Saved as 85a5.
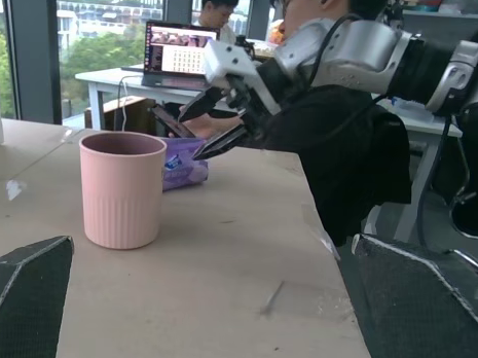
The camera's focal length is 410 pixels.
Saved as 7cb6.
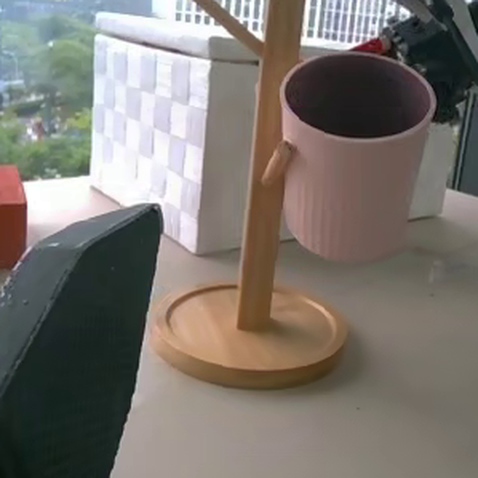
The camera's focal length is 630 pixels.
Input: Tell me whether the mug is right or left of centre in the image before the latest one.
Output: Left.
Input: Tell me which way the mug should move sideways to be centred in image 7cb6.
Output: Left.
